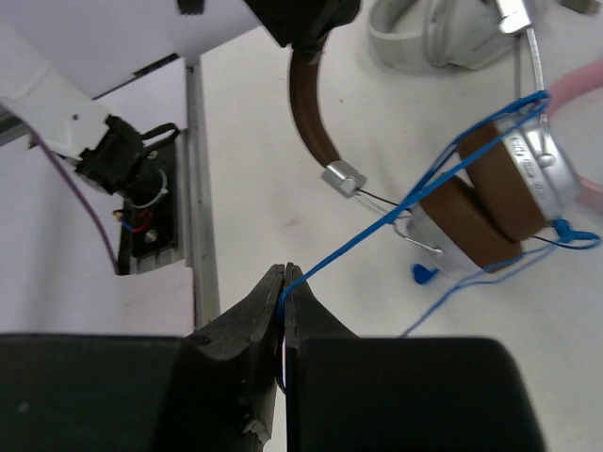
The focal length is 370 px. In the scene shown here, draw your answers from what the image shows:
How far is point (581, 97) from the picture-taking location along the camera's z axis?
383 mm

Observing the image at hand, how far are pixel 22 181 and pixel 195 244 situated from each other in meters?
0.45

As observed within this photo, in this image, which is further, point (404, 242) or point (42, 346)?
point (404, 242)

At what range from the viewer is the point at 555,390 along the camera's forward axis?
0.29 metres

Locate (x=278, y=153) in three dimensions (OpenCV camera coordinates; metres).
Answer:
(-0.032, -0.106, 0.499)

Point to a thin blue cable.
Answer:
(377, 227)

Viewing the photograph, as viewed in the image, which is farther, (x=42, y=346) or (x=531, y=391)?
(x=531, y=391)

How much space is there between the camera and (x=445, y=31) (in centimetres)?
39.9

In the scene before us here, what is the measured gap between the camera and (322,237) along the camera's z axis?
0.42m

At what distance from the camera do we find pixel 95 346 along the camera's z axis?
0.03 meters

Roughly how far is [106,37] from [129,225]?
0.37 m

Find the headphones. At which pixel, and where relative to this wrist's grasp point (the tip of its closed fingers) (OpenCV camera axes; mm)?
(481, 213), offset (120, -28, 83)

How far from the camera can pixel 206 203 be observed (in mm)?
526

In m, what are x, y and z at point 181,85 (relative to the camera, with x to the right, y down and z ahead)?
(-0.212, -0.257, 0.644)

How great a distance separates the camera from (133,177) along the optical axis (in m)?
0.47

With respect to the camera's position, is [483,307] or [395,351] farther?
[483,307]

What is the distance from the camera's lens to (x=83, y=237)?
1.857 feet

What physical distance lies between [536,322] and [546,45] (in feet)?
1.07

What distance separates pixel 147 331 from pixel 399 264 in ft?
1.01
